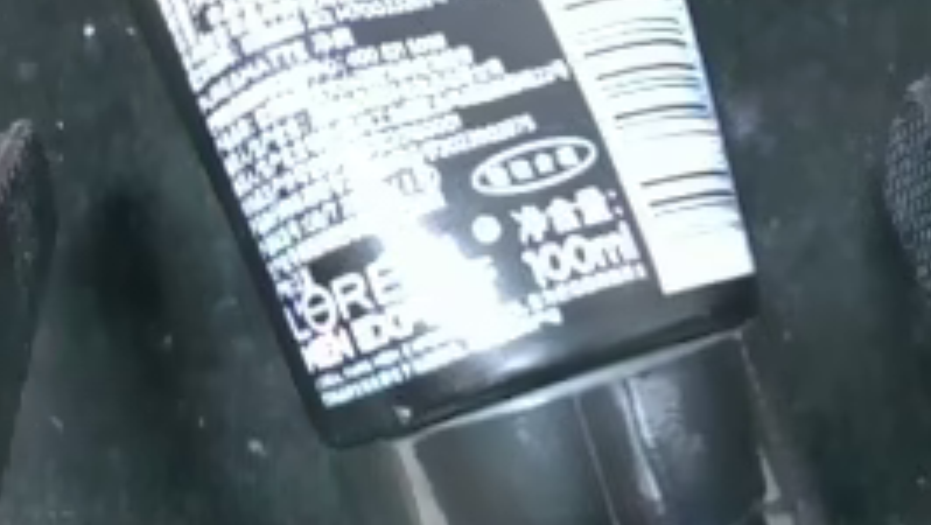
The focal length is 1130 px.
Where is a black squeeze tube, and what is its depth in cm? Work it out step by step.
Position in the image: (400, 15)
Endpoints: (207, 174), (699, 50)
Size in the image = sqrt((699 - 207)**2 + (174 - 50)**2) = 507 px
Actual size ~ 5.4 cm
Distance from the camera = focal length * actual size / size in the image = 1130 * 5.4 / 507 = 12.0 cm
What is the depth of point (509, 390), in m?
0.103
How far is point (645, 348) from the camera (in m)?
0.104
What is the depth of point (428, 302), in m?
0.104
